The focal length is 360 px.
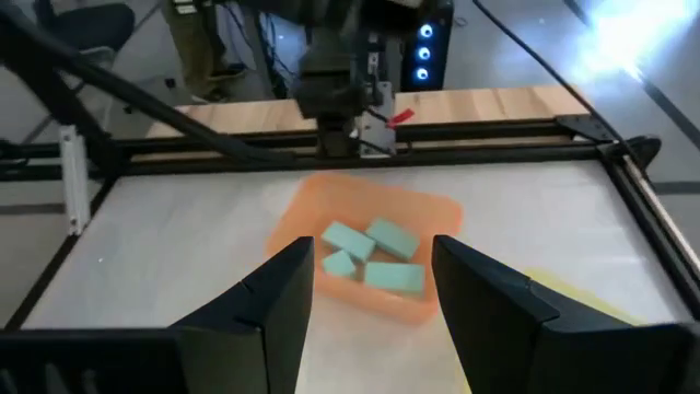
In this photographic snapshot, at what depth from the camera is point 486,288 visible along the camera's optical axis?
0.253 feet

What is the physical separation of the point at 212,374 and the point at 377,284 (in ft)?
1.110

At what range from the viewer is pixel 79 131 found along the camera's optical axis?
50.4cm

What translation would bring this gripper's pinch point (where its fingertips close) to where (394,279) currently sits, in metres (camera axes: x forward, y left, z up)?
(0.260, -0.037, -0.069)

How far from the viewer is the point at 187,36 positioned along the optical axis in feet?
5.251

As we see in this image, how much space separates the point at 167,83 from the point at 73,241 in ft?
6.819

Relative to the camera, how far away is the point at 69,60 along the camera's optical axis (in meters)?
0.424

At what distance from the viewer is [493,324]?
0.246 feet

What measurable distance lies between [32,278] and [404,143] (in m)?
0.534

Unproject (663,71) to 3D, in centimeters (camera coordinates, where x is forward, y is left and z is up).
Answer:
(201.6, -180.4, 70.7)

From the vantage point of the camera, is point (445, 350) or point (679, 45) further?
point (679, 45)

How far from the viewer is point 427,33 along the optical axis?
1811 mm

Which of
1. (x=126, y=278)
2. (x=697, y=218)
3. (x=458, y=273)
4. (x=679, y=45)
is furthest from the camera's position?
(x=679, y=45)

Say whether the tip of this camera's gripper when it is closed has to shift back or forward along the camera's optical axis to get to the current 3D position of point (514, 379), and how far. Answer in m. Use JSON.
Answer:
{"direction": "back", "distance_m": 0.041}

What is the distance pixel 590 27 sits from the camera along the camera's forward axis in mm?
2440

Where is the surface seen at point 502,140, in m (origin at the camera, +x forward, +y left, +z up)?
(0.523, -0.228, 0.081)

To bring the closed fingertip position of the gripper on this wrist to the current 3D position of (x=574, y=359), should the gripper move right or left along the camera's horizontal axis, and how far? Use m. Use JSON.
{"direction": "right", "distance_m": 0.023}

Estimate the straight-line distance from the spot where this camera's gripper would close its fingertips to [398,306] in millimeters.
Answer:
259

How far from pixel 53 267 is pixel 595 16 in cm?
330.8

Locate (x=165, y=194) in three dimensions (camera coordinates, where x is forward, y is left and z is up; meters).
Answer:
(0.534, 0.275, 0.002)

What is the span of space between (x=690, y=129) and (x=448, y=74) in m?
1.229

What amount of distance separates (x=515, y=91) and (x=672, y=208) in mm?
1300

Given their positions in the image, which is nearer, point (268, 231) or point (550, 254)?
point (550, 254)

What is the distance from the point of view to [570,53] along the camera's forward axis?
7.410 ft

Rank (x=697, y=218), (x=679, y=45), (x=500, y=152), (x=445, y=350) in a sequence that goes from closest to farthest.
(x=445, y=350), (x=500, y=152), (x=697, y=218), (x=679, y=45)

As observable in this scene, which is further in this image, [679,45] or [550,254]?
[679,45]

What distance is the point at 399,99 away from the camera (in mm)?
627
